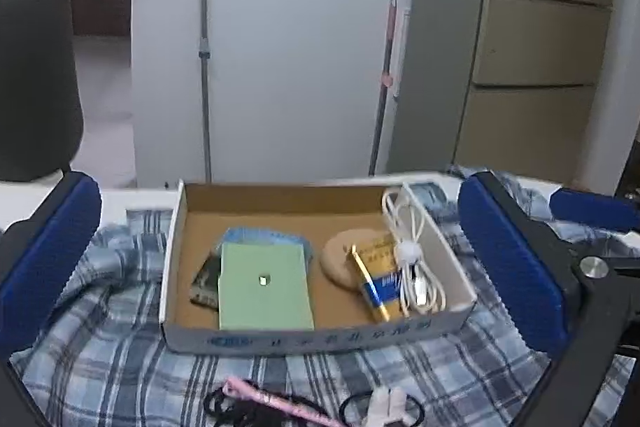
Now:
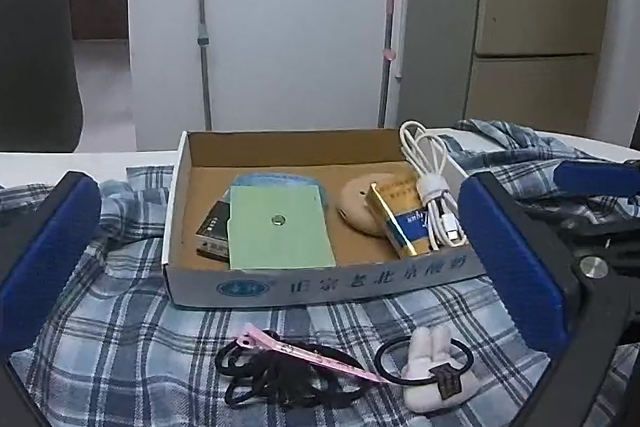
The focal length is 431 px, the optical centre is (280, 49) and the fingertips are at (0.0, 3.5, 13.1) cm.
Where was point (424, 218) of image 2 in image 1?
[398, 282]
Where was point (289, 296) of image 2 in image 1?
[270, 348]
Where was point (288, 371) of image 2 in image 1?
[264, 416]
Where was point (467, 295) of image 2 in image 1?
[430, 353]
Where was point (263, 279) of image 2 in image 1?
[247, 336]
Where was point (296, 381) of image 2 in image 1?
[271, 424]
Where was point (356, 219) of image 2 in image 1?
[336, 274]
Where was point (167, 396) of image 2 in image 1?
out of view
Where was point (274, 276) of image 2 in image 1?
[257, 335]
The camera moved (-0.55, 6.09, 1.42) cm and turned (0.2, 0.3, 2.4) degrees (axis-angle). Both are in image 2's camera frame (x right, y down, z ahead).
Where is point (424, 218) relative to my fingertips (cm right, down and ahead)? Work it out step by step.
Match in image 1: (398, 282)
Lens distortion: too large to triangulate
Estimated depth: about 29.7 cm
Right of the camera: about 11.0 cm
Down from the camera: about 12.9 cm
Offset = (right, down, depth) - fingertips = (11.0, 12.9, 29.7) - (0.0, 3.5, 13.1) = (11.0, 9.4, 16.6) cm
Between the fingers? no
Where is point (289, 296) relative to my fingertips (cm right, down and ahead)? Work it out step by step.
Match in image 1: (270, 348)
Lens distortion: too large to triangulate
Estimated depth: about 24.2 cm
Right of the camera: about 0.6 cm
Down from the camera: about 15.7 cm
Offset = (right, down, depth) - fingertips = (0.6, 15.7, 24.2) - (0.0, 3.5, 13.1) = (0.6, 12.2, 11.1) cm
Between the fingers? no
